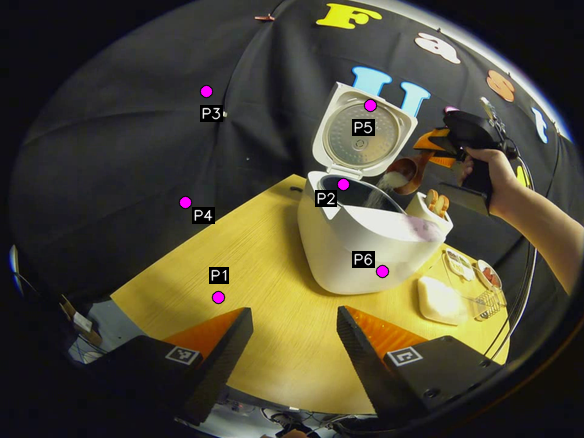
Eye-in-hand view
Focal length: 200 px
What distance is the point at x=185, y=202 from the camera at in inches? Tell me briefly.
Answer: 31.1 inches, roughly.
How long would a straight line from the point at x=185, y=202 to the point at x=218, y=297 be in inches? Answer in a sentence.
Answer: They're about 26.2 inches apart.
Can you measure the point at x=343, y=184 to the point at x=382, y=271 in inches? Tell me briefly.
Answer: ~10.4 inches
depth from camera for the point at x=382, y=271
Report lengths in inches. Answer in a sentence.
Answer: It's about 11.2 inches away.
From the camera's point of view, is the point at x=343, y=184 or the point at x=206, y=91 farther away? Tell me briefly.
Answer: The point at x=206, y=91.
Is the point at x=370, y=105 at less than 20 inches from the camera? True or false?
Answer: True.
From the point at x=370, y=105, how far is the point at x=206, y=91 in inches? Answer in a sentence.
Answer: It's about 24.6 inches.
